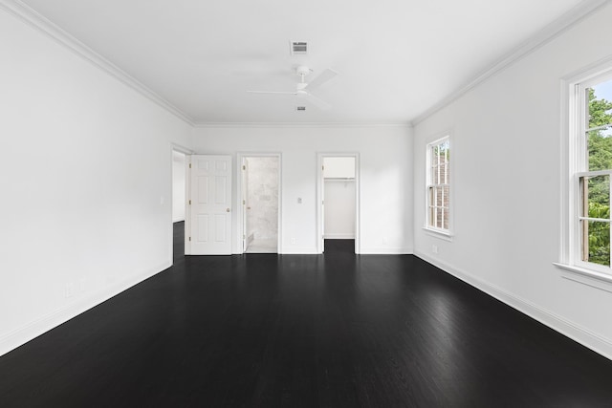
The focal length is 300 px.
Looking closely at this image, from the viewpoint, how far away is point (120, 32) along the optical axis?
2.75m

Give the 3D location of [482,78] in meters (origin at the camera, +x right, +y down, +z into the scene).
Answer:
(2.18, -1.55, 3.65)

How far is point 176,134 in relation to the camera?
5.26m

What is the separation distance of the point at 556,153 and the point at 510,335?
5.49 ft

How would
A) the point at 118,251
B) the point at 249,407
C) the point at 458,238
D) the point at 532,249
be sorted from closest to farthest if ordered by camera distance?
the point at 249,407, the point at 532,249, the point at 118,251, the point at 458,238

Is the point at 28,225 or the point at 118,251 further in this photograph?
the point at 118,251

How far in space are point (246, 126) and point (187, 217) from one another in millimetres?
2172

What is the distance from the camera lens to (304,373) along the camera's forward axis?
2008mm

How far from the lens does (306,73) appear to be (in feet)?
11.3

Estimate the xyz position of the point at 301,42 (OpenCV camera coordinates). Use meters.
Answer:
(-0.04, -1.58, 2.89)

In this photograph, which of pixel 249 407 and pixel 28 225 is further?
pixel 28 225

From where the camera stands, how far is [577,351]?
228 centimetres

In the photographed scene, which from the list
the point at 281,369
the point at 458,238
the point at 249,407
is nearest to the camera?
the point at 249,407

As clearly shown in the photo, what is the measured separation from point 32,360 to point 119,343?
0.53m

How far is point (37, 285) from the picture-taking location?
2.54 metres

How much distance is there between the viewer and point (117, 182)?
3611mm

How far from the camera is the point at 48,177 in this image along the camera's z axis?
2639 mm

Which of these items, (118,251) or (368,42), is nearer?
(368,42)

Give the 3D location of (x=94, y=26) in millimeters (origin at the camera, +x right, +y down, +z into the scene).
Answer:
(-1913, -1606, 2666)

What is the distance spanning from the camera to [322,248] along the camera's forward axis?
6105 mm

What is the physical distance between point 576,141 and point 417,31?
1.68 m

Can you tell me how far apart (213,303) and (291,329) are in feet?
3.69

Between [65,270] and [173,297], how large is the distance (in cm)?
111
